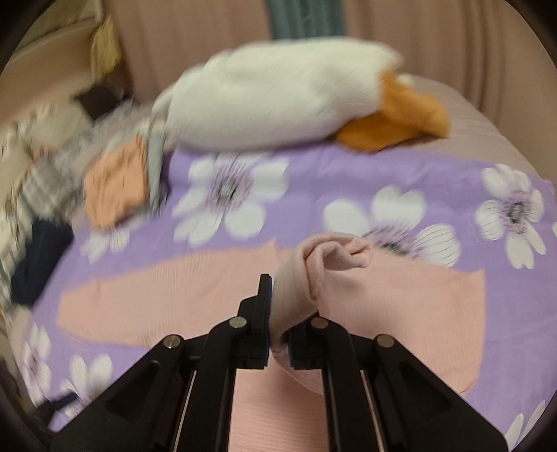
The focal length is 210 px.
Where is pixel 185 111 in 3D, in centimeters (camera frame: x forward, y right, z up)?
(32.5, -17.4, 21.5)

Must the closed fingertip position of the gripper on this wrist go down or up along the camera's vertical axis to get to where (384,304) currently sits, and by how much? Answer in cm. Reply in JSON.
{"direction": "down", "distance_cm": 5.3}

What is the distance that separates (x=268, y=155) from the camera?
14.63 inches

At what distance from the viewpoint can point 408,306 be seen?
0.209 meters

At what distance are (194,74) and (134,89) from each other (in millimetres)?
1287

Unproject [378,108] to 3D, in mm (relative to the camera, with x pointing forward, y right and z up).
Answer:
(240, 137, 165)

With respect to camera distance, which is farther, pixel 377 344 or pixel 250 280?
pixel 250 280

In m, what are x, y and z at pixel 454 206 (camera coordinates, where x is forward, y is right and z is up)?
(0.268, 0.292, 0.036)

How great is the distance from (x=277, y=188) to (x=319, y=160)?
8.4cm

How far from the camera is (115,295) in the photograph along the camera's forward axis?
28.1 cm

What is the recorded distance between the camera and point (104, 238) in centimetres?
40.2

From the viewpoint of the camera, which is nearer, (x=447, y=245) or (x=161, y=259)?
(x=447, y=245)

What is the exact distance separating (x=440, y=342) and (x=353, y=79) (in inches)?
13.43

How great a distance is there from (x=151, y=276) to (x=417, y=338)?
38.4cm

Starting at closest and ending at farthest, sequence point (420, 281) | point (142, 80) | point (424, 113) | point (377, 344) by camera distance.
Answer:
point (377, 344)
point (420, 281)
point (424, 113)
point (142, 80)

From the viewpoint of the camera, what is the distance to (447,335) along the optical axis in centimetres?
16.2

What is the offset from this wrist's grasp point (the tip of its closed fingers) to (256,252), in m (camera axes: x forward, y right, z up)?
(0.168, -0.035, 0.001)

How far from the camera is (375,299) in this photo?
0.225 meters

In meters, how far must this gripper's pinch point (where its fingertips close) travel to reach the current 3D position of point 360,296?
0.145

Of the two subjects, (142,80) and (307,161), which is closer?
(307,161)

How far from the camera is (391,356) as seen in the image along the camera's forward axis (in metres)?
0.054

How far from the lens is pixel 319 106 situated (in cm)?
27.7

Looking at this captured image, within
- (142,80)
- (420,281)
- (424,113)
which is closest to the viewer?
(420,281)

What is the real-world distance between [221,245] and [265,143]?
7.44 inches

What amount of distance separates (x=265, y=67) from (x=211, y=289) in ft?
1.096

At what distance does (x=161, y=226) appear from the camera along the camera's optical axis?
0.389m

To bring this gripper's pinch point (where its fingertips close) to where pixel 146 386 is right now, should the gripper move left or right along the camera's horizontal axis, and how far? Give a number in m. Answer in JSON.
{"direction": "left", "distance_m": 0.043}
